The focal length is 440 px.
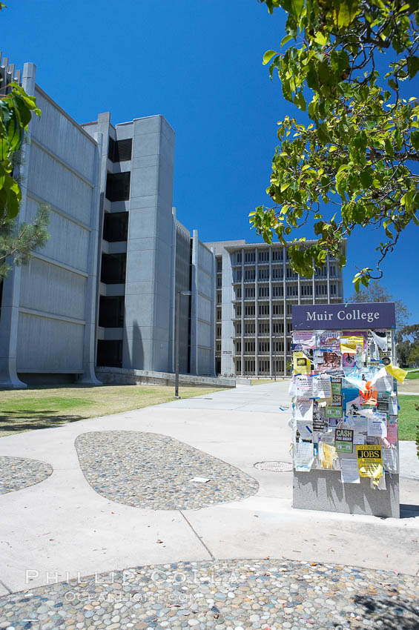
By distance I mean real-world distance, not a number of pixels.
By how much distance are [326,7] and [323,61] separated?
312 mm

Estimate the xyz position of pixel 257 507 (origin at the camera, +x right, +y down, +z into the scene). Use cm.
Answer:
(57, 228, 519)

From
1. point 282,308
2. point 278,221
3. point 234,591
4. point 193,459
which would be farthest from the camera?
point 282,308

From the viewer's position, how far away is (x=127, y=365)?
132ft

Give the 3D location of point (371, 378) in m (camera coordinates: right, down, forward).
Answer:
(1.82, 0.71, 4.91)

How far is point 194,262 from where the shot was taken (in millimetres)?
54344

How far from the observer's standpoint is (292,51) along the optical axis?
2.61 meters

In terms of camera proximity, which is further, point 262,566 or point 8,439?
point 8,439

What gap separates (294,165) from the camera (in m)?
4.59

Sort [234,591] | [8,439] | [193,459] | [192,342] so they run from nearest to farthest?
[234,591], [193,459], [8,439], [192,342]

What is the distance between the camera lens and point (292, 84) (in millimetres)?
2895

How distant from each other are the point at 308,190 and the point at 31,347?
29511mm

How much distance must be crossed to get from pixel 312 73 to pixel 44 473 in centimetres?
636

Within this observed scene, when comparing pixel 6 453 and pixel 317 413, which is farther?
pixel 6 453

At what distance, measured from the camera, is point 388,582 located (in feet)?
11.0

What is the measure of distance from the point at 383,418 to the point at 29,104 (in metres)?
4.44

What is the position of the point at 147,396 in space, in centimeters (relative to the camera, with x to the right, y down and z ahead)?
(-331, 440, 2355)

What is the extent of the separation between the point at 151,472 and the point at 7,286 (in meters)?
24.7

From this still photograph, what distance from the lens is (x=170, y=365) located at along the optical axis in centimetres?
4384

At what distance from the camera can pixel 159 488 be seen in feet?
19.5

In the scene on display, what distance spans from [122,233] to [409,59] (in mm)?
42037

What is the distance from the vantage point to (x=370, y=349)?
4996mm

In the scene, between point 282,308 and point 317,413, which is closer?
point 317,413
